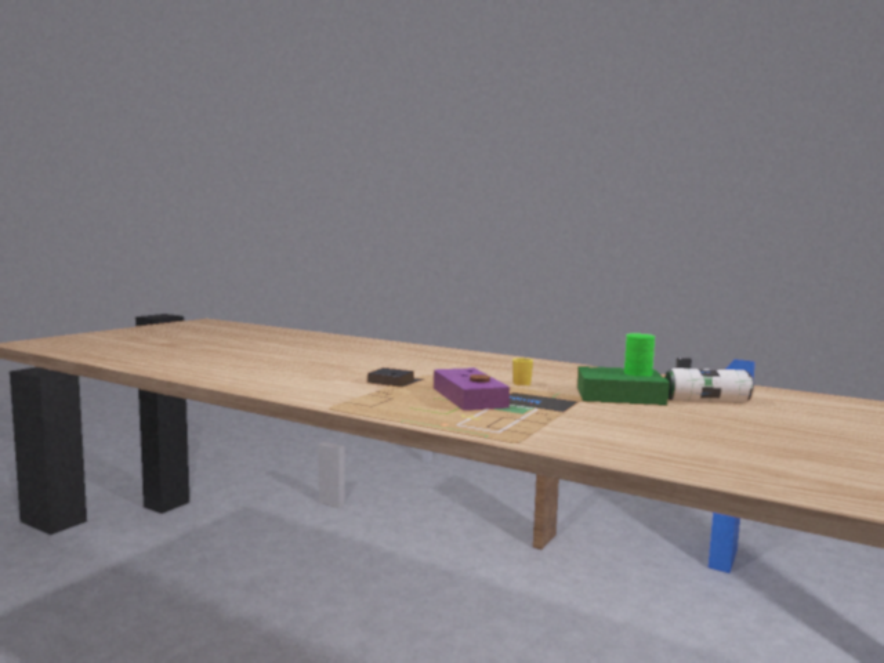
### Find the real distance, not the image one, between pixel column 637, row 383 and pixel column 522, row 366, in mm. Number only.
206

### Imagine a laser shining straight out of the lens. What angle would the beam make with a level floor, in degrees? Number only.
8

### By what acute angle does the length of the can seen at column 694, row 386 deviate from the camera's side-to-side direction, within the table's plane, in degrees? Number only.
1

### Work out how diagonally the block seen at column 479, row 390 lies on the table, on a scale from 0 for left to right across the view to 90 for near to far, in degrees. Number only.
72

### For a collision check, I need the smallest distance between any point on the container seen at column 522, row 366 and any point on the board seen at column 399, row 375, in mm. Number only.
177

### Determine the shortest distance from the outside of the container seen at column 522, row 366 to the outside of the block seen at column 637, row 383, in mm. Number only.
79

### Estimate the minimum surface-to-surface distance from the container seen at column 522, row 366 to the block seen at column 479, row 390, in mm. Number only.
75

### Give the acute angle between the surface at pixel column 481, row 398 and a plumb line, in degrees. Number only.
0

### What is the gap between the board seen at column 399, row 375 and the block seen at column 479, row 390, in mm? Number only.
55

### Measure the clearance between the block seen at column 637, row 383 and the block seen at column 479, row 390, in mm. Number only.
137

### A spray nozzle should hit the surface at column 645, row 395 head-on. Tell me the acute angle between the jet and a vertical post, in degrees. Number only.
90

